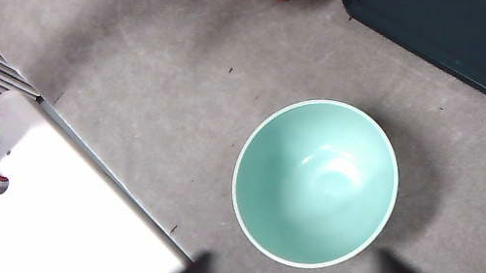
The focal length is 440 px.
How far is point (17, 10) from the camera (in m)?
0.556
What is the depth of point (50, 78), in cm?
49.8
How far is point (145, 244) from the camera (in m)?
0.394
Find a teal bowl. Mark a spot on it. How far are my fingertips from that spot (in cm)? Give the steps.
Where the fingertips would meet: pixel (296, 263), depth ≈ 12.3 cm
Teal bowl: pixel (314, 183), depth ≈ 35.6 cm
Forward = object depth - fingertip depth = 35.6 - 12.3 = 23.3 cm
Right of the fingertips ≈ 1.7 cm
Down from the fingertips ≈ -0.9 cm
Straight-line distance = √(forward² + right² + down²) = √(23.3² + 1.7² + (-0.9)²) = 23.4 cm
